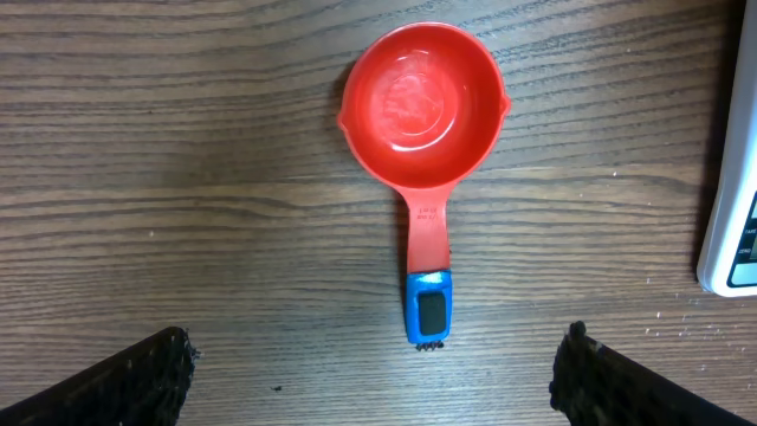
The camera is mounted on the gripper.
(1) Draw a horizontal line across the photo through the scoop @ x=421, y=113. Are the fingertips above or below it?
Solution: below
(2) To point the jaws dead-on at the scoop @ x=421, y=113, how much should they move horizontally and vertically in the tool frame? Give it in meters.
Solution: right by 0.020, up by 0.036
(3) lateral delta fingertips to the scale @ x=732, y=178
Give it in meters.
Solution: right by 0.166
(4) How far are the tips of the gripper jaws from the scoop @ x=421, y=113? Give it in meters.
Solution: 0.115
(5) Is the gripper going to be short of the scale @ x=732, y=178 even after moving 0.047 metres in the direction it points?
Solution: yes
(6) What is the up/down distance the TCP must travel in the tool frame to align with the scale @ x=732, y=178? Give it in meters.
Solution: up by 0.009
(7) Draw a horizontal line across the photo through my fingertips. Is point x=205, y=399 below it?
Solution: yes
